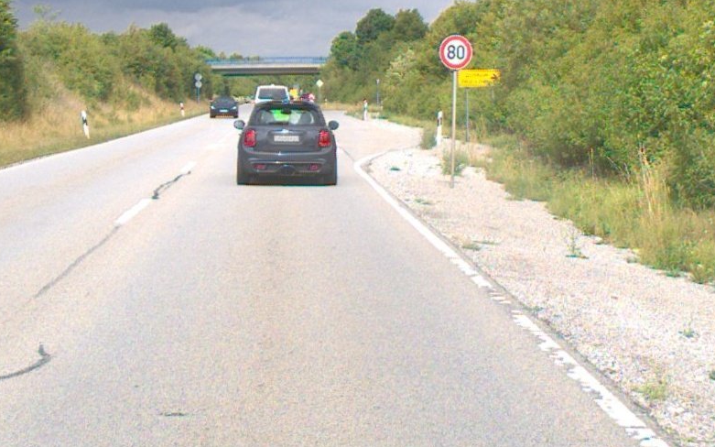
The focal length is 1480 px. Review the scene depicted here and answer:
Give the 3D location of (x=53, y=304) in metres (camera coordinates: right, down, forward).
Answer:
(-2.25, 0.57, 10.97)

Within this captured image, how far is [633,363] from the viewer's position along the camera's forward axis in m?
8.96

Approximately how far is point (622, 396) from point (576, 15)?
3673 cm

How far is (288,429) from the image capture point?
6935 mm

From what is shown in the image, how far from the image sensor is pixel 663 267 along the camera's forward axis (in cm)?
1535

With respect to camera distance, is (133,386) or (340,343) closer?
(133,386)

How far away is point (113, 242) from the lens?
51.5 ft

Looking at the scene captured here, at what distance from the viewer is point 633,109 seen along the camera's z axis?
23.4 m

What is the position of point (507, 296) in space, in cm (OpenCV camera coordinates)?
(115, 52, 1145)

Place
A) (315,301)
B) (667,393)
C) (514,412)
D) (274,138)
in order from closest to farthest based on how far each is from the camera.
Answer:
(514,412) < (667,393) < (315,301) < (274,138)

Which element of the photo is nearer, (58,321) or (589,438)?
(589,438)

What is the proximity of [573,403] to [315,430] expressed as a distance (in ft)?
4.56

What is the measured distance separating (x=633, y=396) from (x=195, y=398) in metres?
2.26

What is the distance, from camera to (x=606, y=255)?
16916 mm

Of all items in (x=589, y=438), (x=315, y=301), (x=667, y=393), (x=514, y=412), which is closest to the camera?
(x=589, y=438)

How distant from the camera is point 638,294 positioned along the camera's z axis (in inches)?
485

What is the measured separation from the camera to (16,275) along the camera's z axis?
12.7 meters

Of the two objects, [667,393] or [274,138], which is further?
[274,138]

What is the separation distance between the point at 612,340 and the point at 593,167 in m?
17.9

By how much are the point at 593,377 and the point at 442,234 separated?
842cm

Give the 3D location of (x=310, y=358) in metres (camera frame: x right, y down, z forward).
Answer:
(-0.28, 0.76, 8.81)

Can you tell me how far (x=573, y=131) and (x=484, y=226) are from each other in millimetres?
9185

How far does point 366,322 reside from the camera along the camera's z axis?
1025 centimetres
